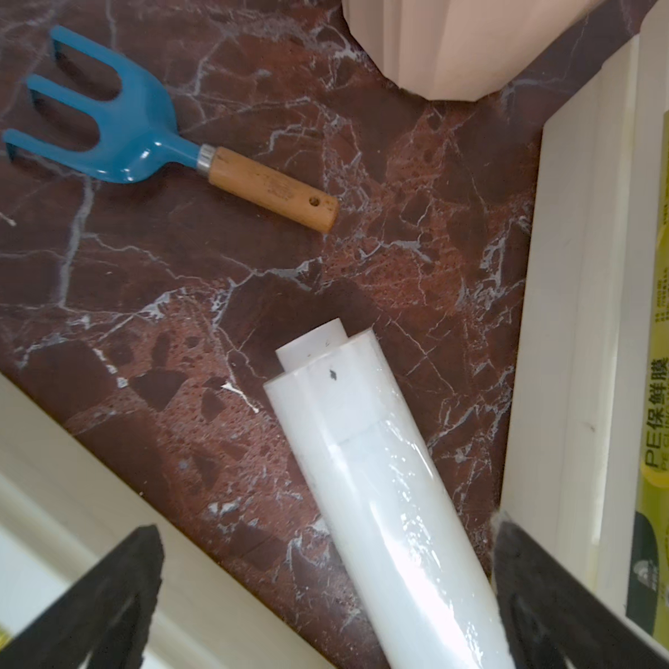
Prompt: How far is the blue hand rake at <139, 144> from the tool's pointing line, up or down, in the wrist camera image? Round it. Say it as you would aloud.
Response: Eight centimetres up.

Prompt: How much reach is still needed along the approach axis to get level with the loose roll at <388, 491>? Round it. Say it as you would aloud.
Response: Seven centimetres.

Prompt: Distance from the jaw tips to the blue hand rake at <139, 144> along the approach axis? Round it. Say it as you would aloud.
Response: Eighteen centimetres.

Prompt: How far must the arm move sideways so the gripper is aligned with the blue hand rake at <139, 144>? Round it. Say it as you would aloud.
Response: Eleven centimetres to the left.

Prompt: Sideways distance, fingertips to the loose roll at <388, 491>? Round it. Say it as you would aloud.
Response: Three centimetres to the right.

